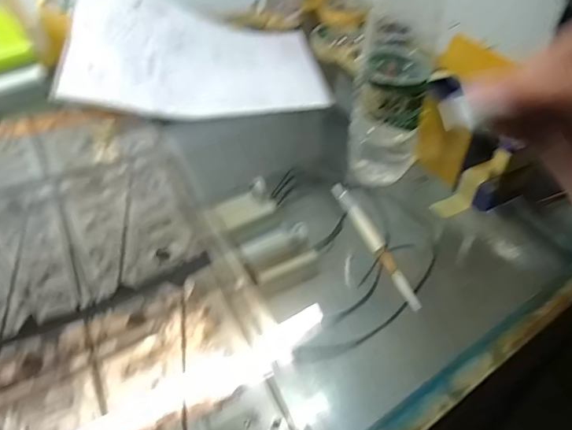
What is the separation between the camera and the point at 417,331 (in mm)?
516

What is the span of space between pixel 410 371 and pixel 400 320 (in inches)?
2.21

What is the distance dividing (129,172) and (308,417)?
29.6 centimetres

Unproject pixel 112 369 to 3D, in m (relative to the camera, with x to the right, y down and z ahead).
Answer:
(-0.112, 0.101, 0.312)

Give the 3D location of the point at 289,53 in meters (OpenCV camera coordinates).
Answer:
(0.007, -0.233, 0.633)

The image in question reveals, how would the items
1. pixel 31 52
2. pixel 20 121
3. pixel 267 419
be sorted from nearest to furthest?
pixel 267 419, pixel 20 121, pixel 31 52

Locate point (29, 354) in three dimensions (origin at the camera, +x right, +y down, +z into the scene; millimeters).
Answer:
(-169, 92, 323)

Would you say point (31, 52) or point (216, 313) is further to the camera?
point (31, 52)

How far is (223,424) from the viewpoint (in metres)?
0.284

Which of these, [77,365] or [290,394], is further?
[290,394]

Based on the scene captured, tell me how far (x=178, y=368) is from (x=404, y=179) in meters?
0.423

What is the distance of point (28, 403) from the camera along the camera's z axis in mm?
298

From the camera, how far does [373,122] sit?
0.389 m

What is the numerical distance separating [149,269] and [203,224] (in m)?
0.059

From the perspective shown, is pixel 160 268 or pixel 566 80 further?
pixel 160 268

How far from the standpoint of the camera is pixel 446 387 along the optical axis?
0.298m

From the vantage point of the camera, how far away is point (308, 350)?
490 mm

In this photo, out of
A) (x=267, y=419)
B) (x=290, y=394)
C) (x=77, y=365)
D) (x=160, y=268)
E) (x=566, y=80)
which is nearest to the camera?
(x=566, y=80)

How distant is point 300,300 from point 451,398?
240 mm

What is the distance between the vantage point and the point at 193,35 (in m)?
0.608

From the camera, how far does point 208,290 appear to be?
0.351 metres

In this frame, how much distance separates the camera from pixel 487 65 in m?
0.545

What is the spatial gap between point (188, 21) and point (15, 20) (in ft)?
0.652
